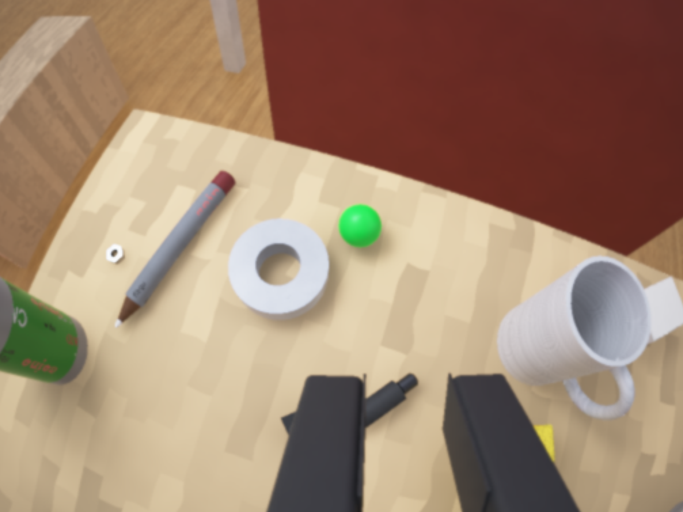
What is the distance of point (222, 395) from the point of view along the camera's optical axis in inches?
10.29

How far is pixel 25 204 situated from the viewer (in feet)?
3.45

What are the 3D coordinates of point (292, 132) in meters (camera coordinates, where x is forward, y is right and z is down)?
(0.815, -0.102, -0.255)

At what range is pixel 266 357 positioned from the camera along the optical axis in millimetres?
273

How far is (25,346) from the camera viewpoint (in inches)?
7.62

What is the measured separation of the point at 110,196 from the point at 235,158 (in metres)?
0.12

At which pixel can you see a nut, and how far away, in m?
(118, 257), 0.289 m

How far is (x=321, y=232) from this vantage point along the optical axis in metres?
0.31

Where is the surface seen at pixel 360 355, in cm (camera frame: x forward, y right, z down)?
(27.7, 1.3, 6.9)

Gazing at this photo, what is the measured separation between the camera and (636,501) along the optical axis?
0.23 metres

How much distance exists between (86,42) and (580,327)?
1.52 metres

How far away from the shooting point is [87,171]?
128.0cm

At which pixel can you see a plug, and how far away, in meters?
(389, 397), 0.250 meters

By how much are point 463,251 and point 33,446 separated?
380 mm

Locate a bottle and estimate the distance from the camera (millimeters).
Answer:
(3, 326), 173 millimeters

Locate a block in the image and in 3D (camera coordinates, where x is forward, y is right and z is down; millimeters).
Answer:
[664,308], at (253, 258, 42)

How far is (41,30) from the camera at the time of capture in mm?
1005

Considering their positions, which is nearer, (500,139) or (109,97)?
(500,139)

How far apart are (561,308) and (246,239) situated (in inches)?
8.28

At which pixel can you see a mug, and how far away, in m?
(600, 321), 0.240 m

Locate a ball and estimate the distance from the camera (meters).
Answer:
(360, 226), 0.281 meters
